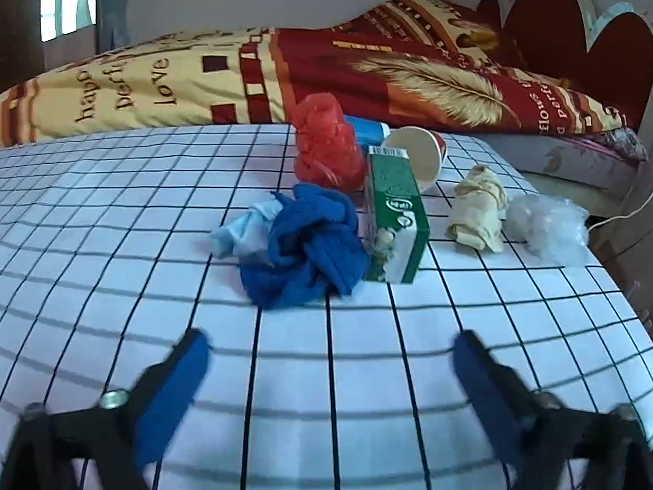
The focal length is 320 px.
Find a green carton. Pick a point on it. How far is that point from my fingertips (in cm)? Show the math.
Where the fingertips would meet: pixel (326, 328), depth: about 13.1 cm
Green carton: pixel (395, 211), depth: about 21.8 cm
Forward = object depth - fingertip depth = 21.8 - 13.1 = 8.7 cm
Right of the fingertips: about 4.7 cm
Down from the fingertips: about -5.7 cm
Distance = sqrt(forward^2 + right^2 + down^2) = sqrt(8.7^2 + 4.7^2 + (-5.7)^2) = 11.4 cm
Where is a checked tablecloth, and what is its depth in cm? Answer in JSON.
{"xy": [73, 254], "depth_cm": 22.8}
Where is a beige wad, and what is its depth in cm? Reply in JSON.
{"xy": [477, 214], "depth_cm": 25.7}
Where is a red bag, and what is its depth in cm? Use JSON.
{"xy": [324, 143], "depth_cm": 27.9}
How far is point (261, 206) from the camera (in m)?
0.242
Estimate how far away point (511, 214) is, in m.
0.282
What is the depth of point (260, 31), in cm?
106.2
